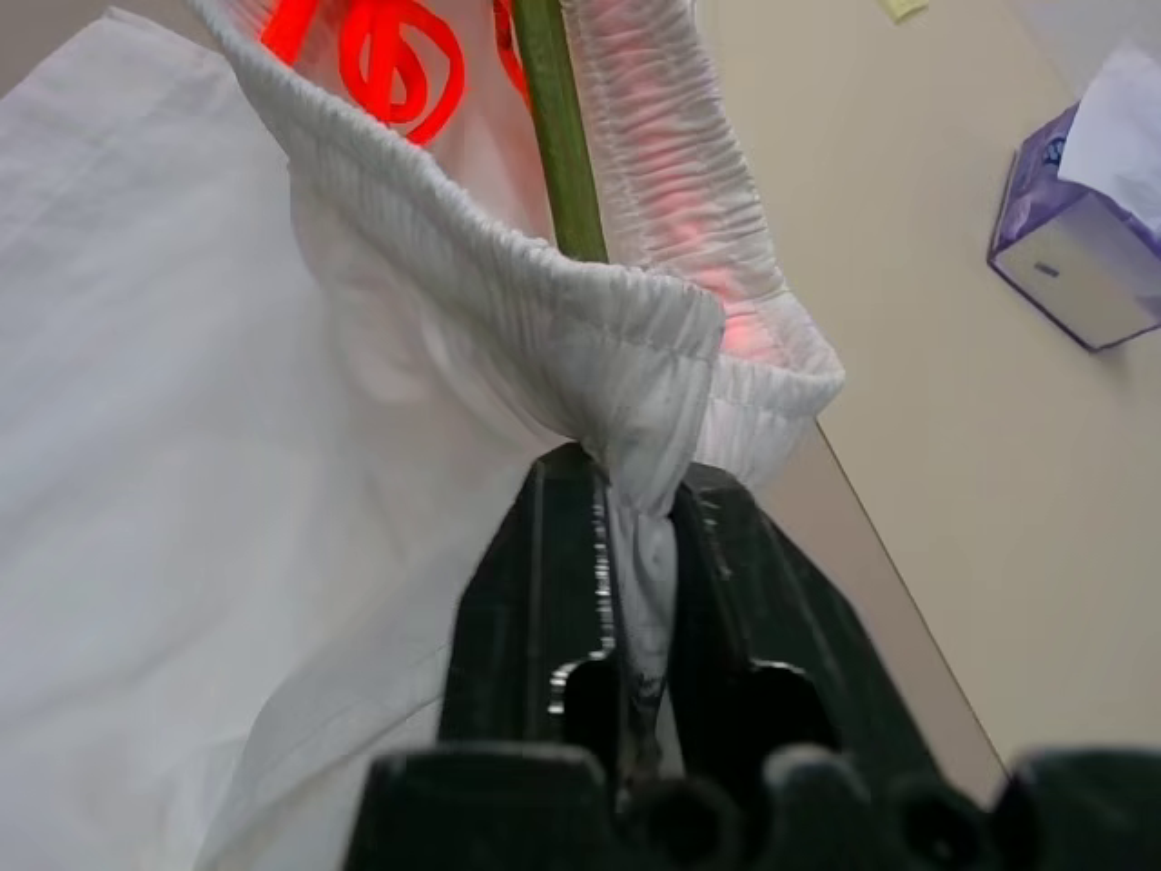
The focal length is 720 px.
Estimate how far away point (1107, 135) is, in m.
0.386
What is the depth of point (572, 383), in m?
0.080
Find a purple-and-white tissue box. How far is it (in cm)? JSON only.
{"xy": [1071, 249], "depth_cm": 38.3}
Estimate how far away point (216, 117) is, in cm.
23.5
